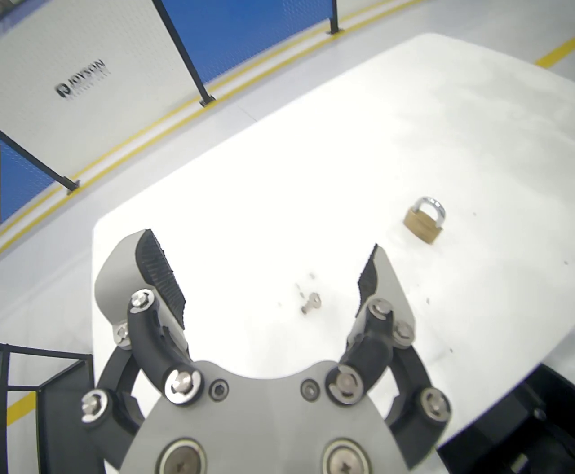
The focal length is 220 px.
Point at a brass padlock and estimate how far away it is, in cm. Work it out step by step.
Position in the image: (425, 219)
Edges: (411, 207), (441, 228)
Span in the image = √((441 − 411)² + (228 − 207)²) = 37 px
Real span ≈ 4.2 cm
Distance = focal length × real span ÷ span in the image = 220 × 4.2 ÷ 37 = 25.0 cm
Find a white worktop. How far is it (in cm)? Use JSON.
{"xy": [360, 112], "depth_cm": 42.1}
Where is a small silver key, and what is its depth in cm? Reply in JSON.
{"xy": [311, 302], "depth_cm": 27.2}
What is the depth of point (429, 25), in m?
1.654
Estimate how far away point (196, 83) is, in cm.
178.5
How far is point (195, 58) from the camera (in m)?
1.661
